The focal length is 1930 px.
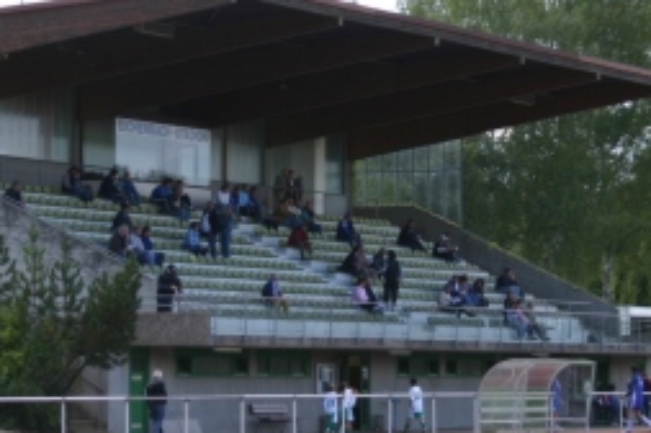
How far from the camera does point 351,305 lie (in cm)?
5335

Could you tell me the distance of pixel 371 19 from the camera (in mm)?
50164

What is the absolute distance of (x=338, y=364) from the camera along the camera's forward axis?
52.7 metres

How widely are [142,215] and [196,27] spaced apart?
6.22m

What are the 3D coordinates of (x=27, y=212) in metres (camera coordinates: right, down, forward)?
(-7.47, -0.10, 48.20)

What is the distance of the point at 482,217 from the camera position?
7333 centimetres

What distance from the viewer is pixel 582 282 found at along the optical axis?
74017 millimetres

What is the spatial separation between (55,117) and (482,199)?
72.4 feet

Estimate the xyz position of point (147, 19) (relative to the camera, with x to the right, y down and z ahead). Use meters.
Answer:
(-4.29, -4.76, 46.61)

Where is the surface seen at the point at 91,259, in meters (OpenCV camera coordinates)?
(-5.72, 1.04, 47.04)

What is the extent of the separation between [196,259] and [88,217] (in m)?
3.10

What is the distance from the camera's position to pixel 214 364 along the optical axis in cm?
4868

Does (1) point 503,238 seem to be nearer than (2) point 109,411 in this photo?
No

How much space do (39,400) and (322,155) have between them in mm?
30446

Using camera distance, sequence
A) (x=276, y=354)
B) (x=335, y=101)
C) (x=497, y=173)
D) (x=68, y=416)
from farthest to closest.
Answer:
(x=497, y=173)
(x=335, y=101)
(x=276, y=354)
(x=68, y=416)

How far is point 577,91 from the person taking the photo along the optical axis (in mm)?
62710

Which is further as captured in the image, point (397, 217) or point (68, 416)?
point (397, 217)

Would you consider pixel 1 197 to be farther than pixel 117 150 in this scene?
No

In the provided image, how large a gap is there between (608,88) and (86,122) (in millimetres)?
16872

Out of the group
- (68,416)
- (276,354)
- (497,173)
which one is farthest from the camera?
(497,173)

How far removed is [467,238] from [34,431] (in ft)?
94.7

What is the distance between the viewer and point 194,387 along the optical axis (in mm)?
47884

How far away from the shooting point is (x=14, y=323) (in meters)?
42.8
